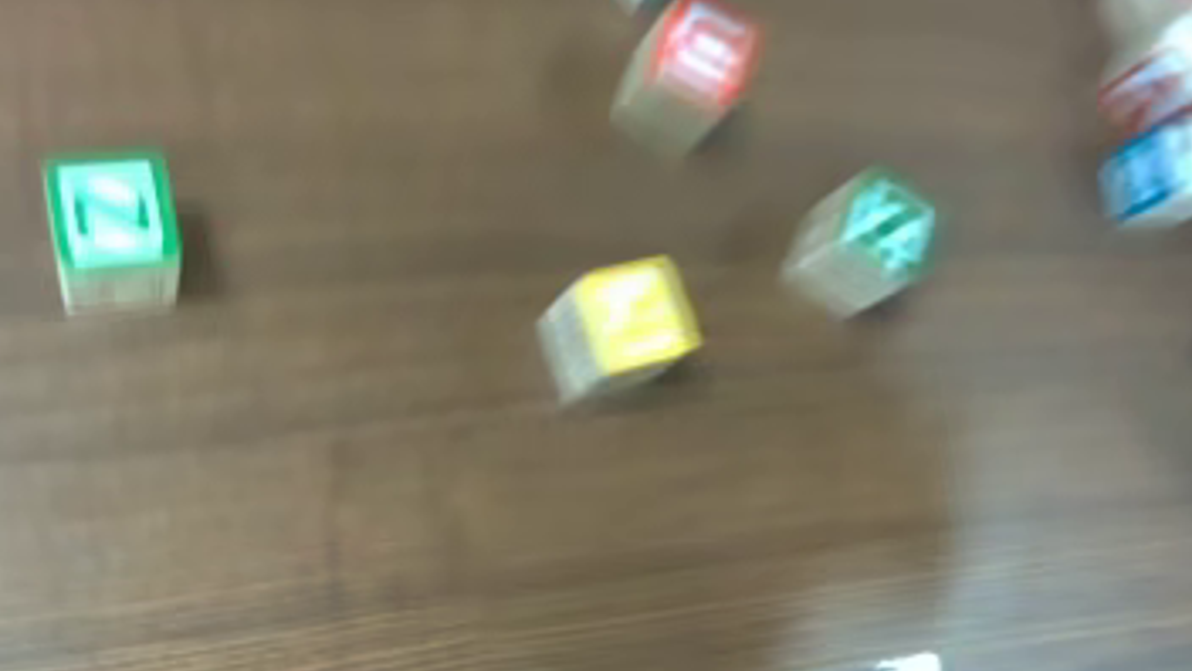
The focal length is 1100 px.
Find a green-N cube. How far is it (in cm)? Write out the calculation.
Position in the image: (113, 211)
Edges: (106, 155), (123, 307)
Size in the image = √((123 - 106)² + (307 - 155)²) = 153 px
Actual size ≈ 3.9 cm
Distance from the camera = focal length · actual size / size in the image = 1100 · 3.9 / 153 = 28.0 cm
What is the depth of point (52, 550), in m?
0.286
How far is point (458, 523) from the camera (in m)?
0.322
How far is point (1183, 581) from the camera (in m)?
0.403
